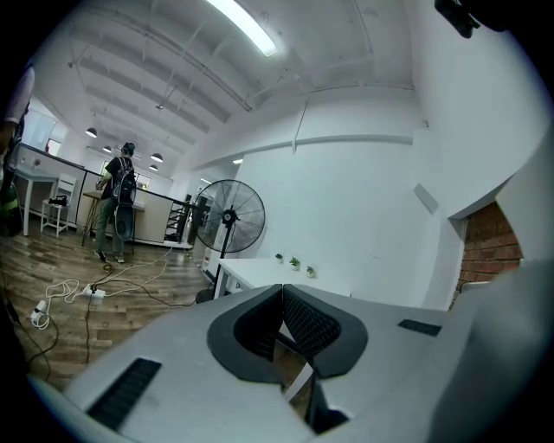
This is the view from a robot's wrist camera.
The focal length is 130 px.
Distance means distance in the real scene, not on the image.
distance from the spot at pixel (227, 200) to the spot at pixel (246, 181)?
59 cm.
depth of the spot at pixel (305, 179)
126 cm.
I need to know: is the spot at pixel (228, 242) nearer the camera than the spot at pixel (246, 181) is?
Yes.
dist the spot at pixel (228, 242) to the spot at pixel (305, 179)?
106 cm.
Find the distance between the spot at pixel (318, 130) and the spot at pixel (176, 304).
239 cm.
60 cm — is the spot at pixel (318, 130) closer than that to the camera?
No.
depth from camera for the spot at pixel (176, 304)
101 cm.
